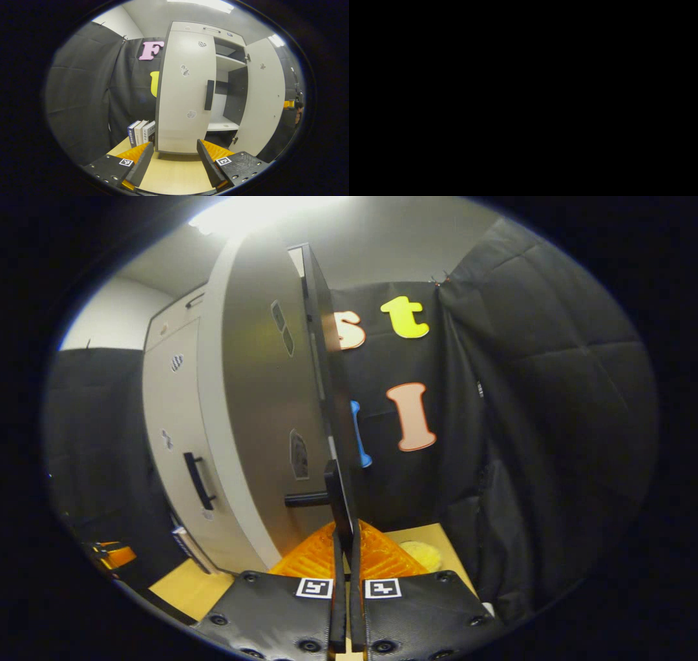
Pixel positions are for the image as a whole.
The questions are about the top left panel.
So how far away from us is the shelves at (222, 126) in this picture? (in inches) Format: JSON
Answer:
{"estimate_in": 18.0}
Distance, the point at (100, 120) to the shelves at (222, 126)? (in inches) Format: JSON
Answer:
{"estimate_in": 42.9}
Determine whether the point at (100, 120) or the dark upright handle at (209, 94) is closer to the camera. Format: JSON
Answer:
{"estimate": "dark upright handle at (209, 94)"}
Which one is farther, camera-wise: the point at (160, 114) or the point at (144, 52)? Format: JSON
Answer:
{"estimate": "point at (144, 52)"}
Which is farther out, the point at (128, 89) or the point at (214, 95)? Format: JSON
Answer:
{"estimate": "point at (128, 89)"}
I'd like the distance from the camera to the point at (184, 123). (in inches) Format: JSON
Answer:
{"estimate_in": 16.4}
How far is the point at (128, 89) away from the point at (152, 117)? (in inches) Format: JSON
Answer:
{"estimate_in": 17.4}
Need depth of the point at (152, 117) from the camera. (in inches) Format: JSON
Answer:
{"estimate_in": 35.6}
